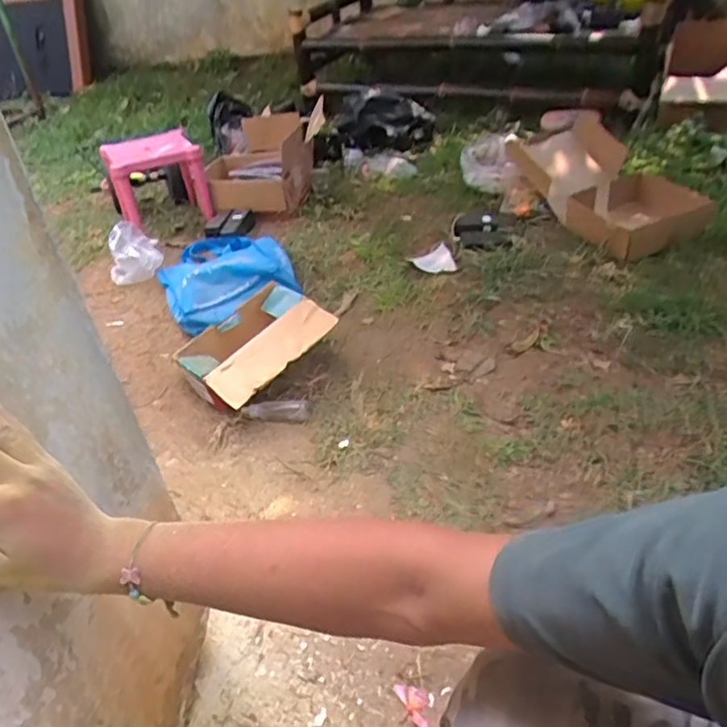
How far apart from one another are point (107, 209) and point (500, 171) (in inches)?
47.66

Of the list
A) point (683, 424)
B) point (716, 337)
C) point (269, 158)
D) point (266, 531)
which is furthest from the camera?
point (269, 158)

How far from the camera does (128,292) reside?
1.559 meters

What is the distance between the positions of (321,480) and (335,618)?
65.9 cm

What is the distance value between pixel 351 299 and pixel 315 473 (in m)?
0.498

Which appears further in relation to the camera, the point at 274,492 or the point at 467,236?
the point at 467,236

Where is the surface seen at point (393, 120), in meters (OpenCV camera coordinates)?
(0.102, -0.820, 2.057)

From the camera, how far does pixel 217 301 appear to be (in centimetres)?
137.8

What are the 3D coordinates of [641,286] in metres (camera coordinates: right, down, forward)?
(0.577, -0.159, 1.263)

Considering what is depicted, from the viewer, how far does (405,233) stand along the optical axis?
1.624m

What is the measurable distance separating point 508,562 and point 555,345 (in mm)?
960

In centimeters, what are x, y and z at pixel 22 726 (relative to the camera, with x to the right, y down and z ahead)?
(-26.7, 28.4, 47.7)

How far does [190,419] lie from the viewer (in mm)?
1220

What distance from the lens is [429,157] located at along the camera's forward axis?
2.011m

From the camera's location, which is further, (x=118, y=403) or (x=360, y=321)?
(x=360, y=321)

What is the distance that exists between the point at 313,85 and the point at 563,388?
1949 millimetres

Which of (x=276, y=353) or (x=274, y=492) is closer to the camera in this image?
(x=274, y=492)

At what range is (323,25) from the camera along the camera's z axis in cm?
244.3

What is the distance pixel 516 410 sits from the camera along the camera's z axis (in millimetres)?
1131

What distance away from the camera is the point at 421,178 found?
6.059 ft

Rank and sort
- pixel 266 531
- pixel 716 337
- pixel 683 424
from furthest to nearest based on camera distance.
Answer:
pixel 716 337 → pixel 683 424 → pixel 266 531

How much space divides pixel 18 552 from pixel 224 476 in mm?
702

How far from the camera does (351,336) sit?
1.326 metres
